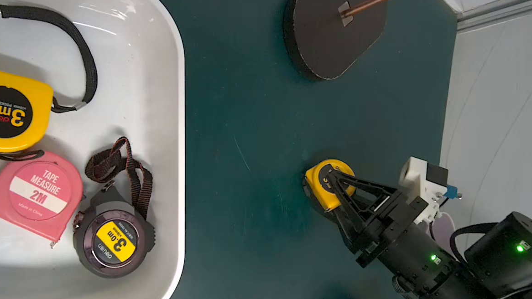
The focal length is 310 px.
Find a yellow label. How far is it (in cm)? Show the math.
Location: (113, 237)
Edges: (102, 226), (131, 256)
Size in the image = √((131 − 102)² + (256 − 226)²) = 42 px
True size ≈ 3.4 cm
Distance = focal length × true size / size in the image = 310 × 3.4 / 42 = 25.1 cm
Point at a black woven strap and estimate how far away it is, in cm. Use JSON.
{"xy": [13, 11], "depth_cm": 22.8}
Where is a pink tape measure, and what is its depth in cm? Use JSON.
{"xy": [34, 193], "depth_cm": 23.2}
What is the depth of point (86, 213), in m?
0.248
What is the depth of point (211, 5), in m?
0.330
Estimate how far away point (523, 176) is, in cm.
53.7
